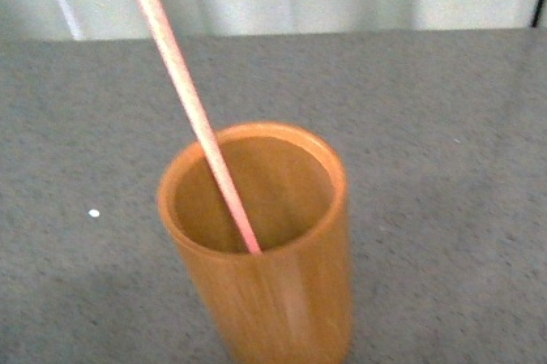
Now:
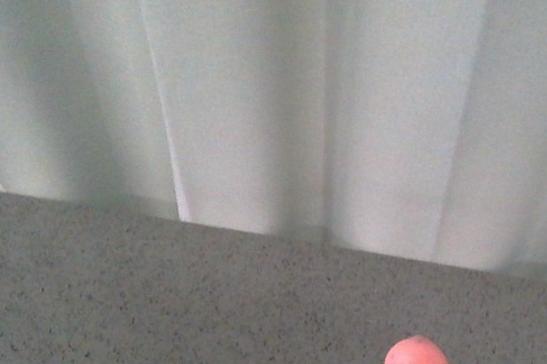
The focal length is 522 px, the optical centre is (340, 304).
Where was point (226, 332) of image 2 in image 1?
[131, 107]
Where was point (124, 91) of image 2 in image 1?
out of view
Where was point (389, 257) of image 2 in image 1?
[259, 35]
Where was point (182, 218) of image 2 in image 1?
[77, 39]
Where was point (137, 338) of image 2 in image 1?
[59, 125]
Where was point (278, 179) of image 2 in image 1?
out of view
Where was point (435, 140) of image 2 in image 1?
out of view
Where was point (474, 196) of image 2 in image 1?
out of view
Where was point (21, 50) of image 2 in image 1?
out of view
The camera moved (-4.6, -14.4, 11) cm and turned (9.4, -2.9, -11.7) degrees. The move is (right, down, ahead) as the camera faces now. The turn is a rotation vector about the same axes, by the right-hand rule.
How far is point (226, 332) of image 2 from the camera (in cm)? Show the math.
Match in image 1: (131, 107)
Lens distortion: small
Without the rotation = (131, 107) rotated by (-9.4, 2.9, 11.7) degrees = (203, 169)
Disparity in y = 169 − 332 = -163 px
Pixels from centre = 169 − 304 = -135 px
Depth = (focal length × move down − pixels from centre × move ahead) / disparity = (522 × (-14.4) − (-135) × 11) / (-163) = (-7516.8 − (-1485)) / (-163) = -6031.8 / (-163) = 37.0 cm
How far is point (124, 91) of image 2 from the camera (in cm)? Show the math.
Match in image 1: out of view, so can't triangulate
Estimated depth ≈ 40.0 cm
